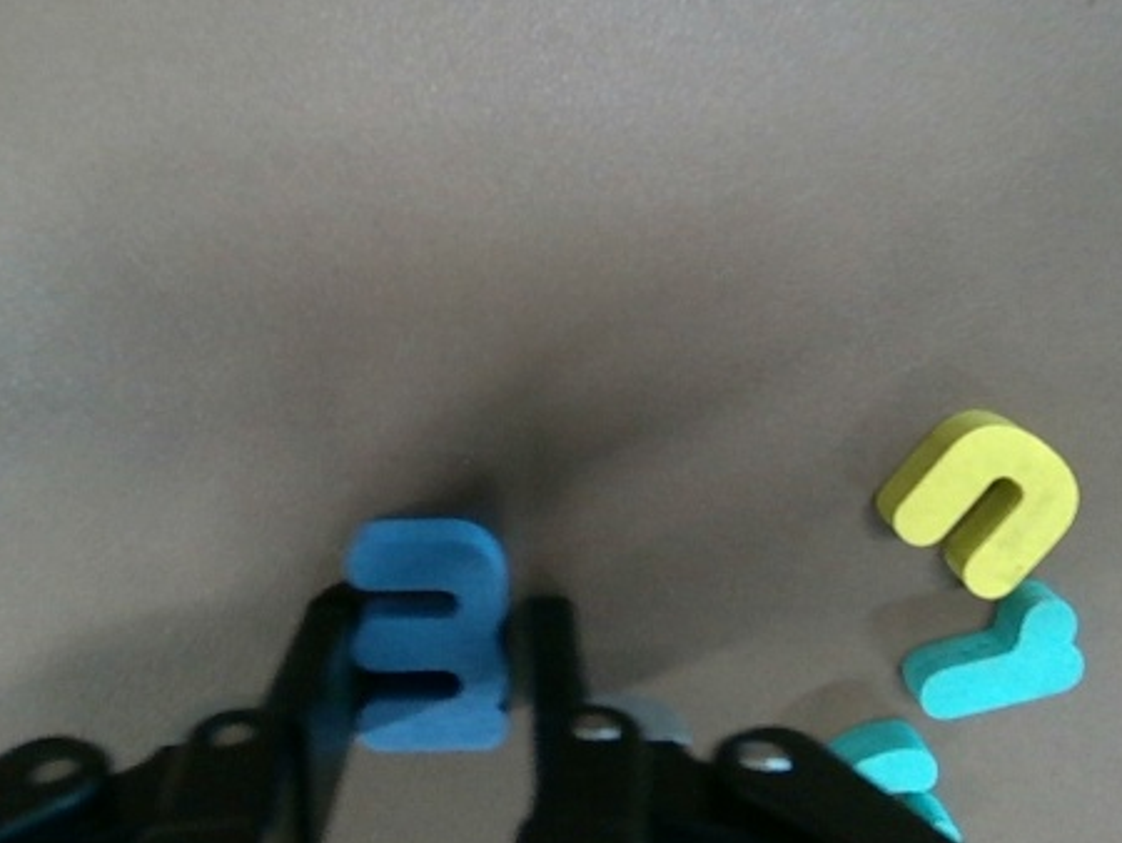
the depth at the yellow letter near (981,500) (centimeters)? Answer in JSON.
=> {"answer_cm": 15.1}
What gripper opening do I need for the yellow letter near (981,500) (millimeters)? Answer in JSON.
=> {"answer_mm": 25}
